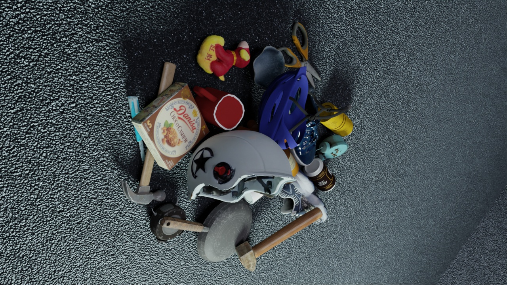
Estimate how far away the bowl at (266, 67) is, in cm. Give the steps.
Edge pixels: (266, 46), (266, 88)
True size: about 11.1 cm
Size in pixels = 88 - 46 = 42 px
Focal length: about 360 px
Depth = focal length * true size / size in pixels = 360 * 11.1 / 42 = 95.1 cm
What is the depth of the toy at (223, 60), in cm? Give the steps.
Edge pixels: (196, 57), (250, 57)
True size: about 13.0 cm
Size in pixels = 250 - 196 = 54 px
Depth = focal length * true size / size in pixels = 360 * 13.0 / 54 = 86.7 cm
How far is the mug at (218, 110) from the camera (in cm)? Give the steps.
Edge pixels: (194, 99), (243, 116)
True size: about 12.3 cm
Size in pixels = sqrt((243 - 194)^2 + (116 - 99)^2) = 52 px
Depth = focal length * true size / size in pixels = 360 * 12.3 / 52 = 85.2 cm
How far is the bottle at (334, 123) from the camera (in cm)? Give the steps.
Edge pixels: (322, 105), (353, 129)
True size: about 13.0 cm
Size in pixels = sqrt((353 - 322)^2 + (129 - 105)^2) = 39 px
Depth = focal length * true size / size in pixels = 360 * 13.0 / 39 = 120.0 cm
